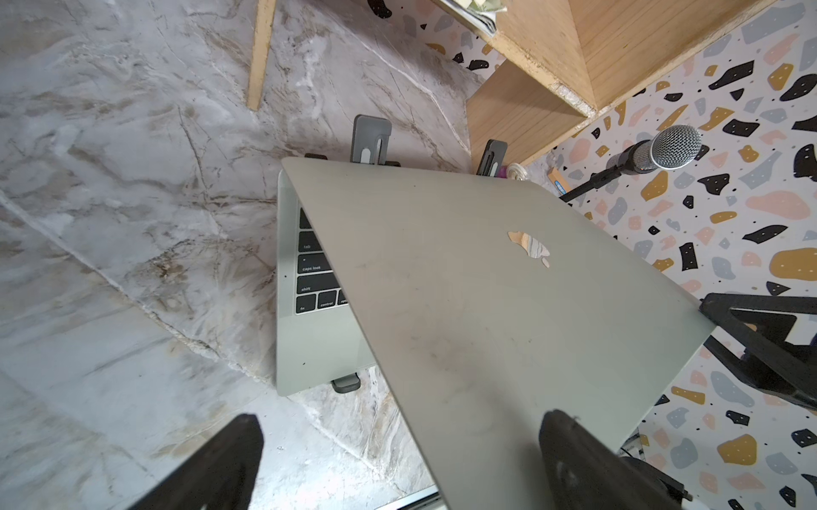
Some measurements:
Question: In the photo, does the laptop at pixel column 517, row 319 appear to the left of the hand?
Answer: no

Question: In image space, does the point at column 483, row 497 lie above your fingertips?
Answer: no

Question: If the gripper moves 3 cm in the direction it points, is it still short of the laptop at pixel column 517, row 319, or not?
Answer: yes

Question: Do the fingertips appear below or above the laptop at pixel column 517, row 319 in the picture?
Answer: below

